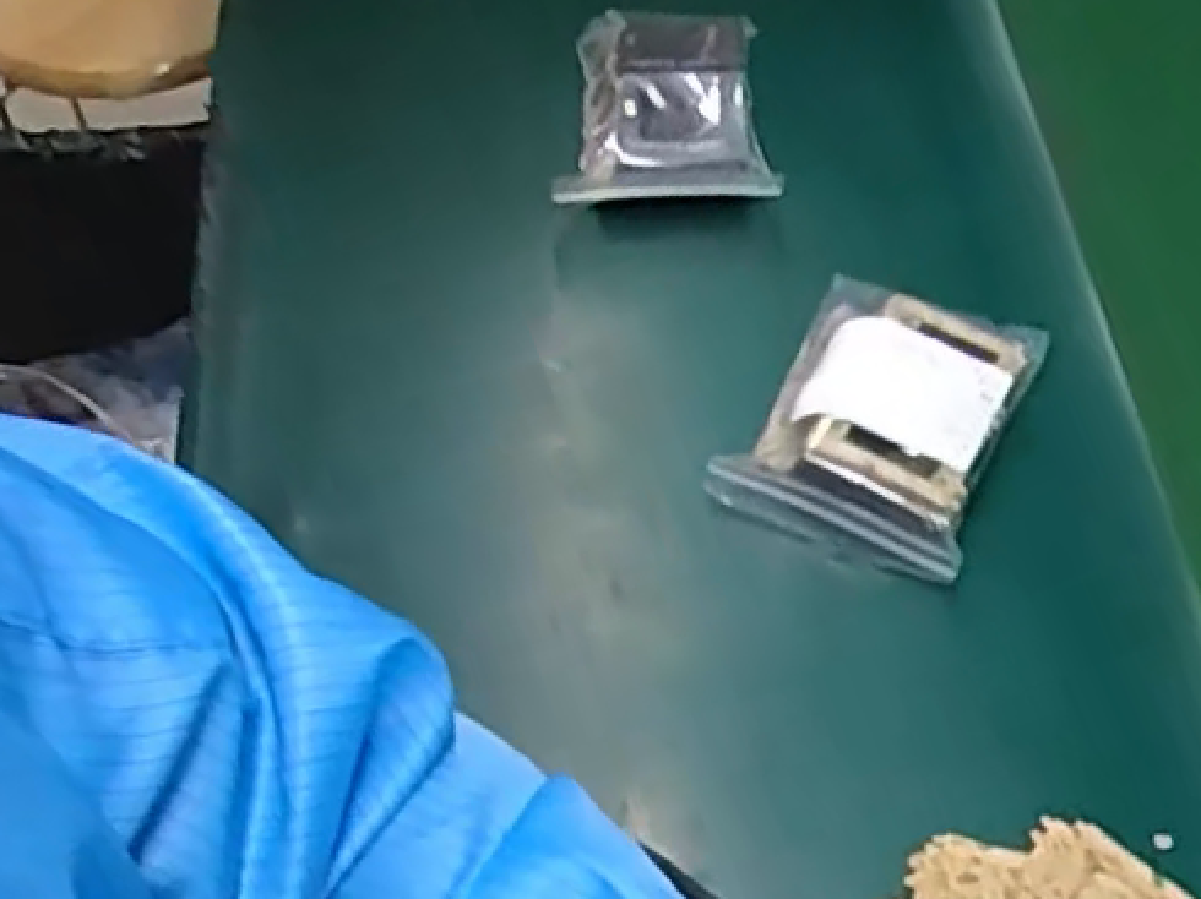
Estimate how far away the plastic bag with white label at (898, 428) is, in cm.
50.8
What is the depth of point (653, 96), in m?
0.574
